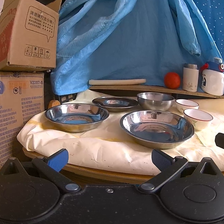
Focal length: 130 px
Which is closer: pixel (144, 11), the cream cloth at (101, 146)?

Should be the cream cloth at (101, 146).

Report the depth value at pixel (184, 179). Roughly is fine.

I'd estimate 2 in.

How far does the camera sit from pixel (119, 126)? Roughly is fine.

Pixel (119, 126) sits about 12 in away.

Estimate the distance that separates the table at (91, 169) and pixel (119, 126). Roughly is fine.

It comes to 5 in.

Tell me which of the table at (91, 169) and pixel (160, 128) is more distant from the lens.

Pixel (160, 128) is the farther one.

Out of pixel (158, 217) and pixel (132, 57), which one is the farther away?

My answer is pixel (132, 57).

